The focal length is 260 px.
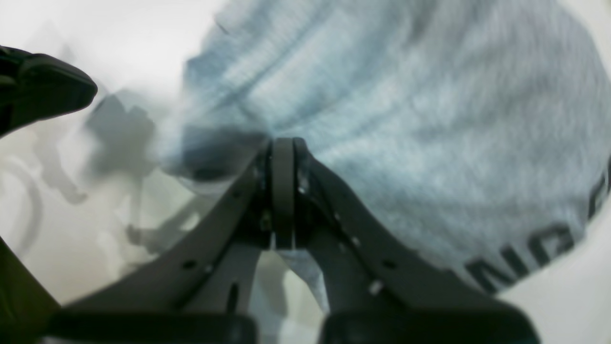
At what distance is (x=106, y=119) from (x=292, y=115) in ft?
0.38

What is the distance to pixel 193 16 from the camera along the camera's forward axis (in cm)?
15.0

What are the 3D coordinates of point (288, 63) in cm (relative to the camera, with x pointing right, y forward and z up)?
(-1.1, 15.1, 6.3)

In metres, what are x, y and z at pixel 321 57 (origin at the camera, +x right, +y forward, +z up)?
(0.009, 0.150, 0.066)

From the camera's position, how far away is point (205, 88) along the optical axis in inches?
6.09

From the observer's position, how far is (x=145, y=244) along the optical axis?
168 mm

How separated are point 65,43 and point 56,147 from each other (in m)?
0.06

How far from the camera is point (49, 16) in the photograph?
0.15m

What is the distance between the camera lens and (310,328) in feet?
0.55

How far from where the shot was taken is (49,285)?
178 millimetres

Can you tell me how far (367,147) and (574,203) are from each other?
0.12 metres

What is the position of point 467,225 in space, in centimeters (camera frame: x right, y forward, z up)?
(9.2, 14.9, -3.0)

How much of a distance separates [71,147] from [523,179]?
27.5cm

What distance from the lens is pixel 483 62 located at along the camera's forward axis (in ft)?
0.48

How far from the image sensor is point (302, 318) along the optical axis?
0.17m

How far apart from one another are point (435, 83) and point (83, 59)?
0.21 m

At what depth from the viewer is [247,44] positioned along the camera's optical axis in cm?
15.0
